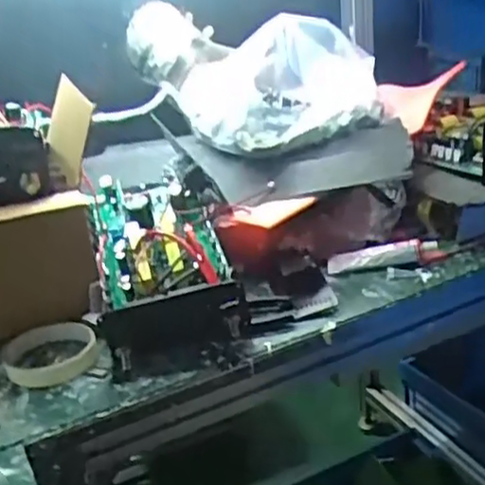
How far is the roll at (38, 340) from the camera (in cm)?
65.1
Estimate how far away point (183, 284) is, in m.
0.660
